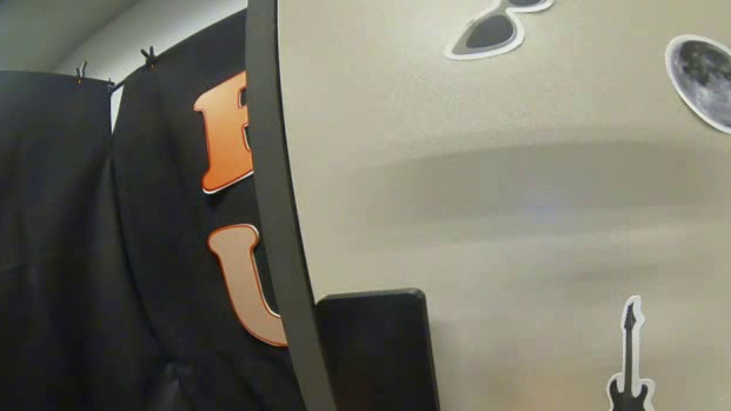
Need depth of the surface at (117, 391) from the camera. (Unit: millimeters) 652
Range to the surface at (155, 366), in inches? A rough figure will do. 29
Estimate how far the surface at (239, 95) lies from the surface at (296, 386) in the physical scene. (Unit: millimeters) 698
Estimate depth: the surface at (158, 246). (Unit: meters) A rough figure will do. 0.81
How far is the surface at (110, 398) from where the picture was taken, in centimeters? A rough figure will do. 63
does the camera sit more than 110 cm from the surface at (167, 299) no
